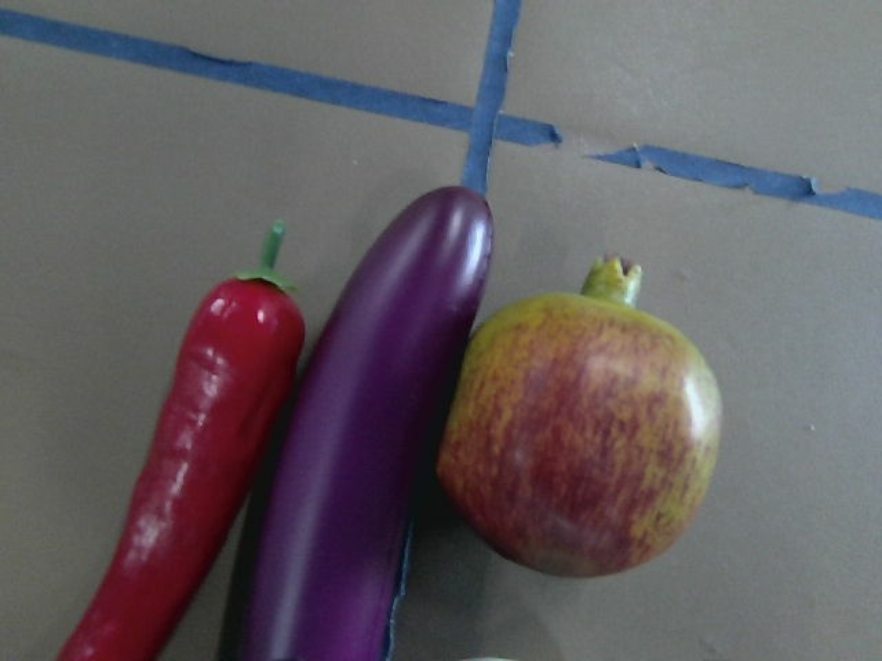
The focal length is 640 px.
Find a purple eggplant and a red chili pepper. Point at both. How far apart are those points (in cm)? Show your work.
Purple eggplant: at (383, 364), depth ≈ 17.6 cm
Red chili pepper: at (243, 340), depth ≈ 18.2 cm
Gap in the image plane ≈ 4.1 cm
Depth gap = 18.2 - 17.6 = 0.6 cm
Distance = √(gap in the image plane² + depth gap²) = √(4.1² + 0.6²) = 4.1 cm
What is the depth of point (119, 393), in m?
0.210
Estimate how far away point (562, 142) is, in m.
0.234
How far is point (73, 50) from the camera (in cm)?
22.7
